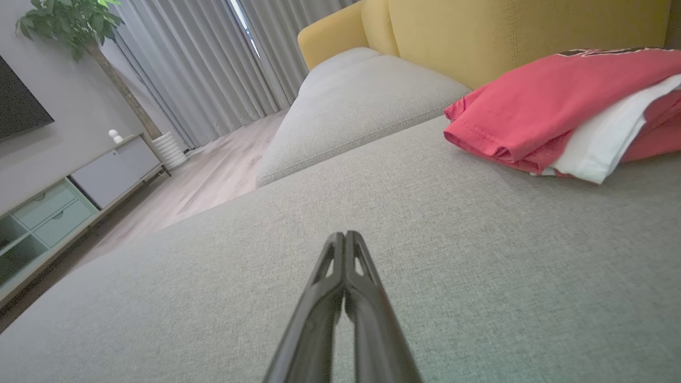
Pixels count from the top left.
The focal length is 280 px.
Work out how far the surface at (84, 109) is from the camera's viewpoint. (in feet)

8.6 ft

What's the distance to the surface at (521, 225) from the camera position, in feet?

0.6 ft

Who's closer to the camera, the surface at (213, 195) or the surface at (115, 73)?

The surface at (213, 195)

